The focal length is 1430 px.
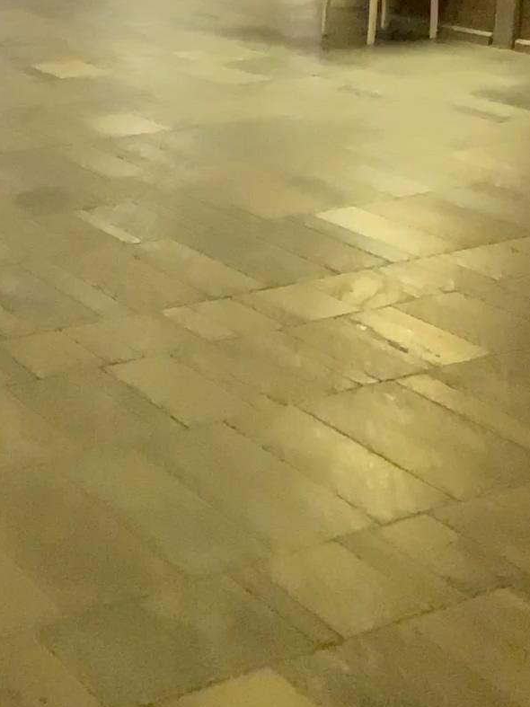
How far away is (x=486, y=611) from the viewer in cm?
258

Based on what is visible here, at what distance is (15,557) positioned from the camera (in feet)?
8.85

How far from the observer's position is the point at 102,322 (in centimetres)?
392

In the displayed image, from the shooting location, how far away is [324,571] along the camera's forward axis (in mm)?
2693

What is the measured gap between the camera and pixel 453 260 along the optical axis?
453cm

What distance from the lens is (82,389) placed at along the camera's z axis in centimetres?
347

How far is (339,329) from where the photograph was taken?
3925 mm

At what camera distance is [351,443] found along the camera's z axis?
10.6 ft
